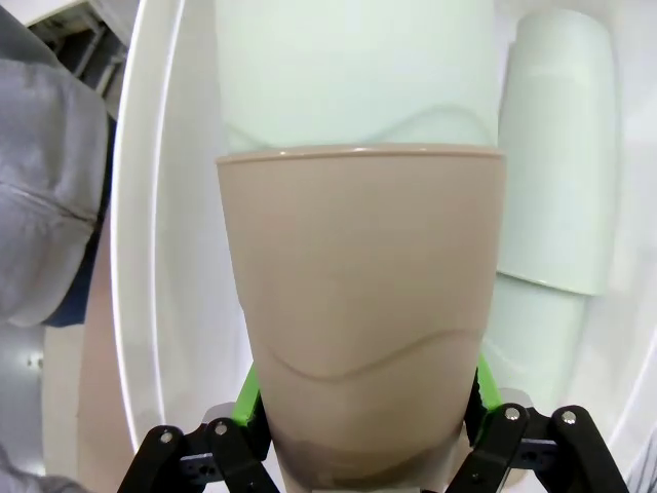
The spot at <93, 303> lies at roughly 384 millimetres from the camera.
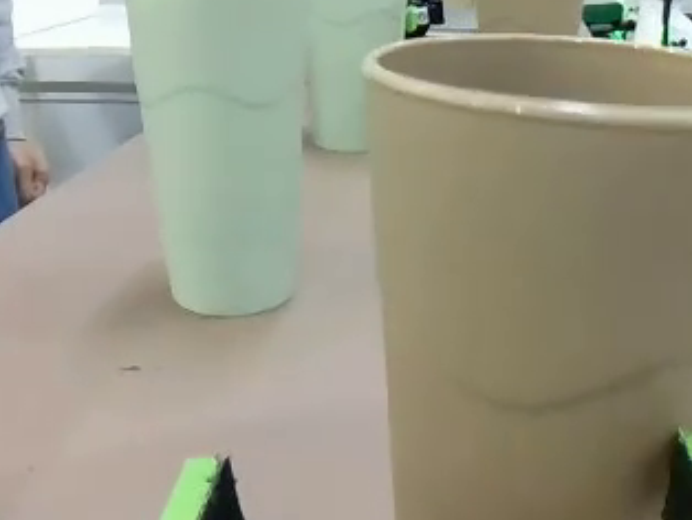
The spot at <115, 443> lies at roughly 295 millimetres from the camera.
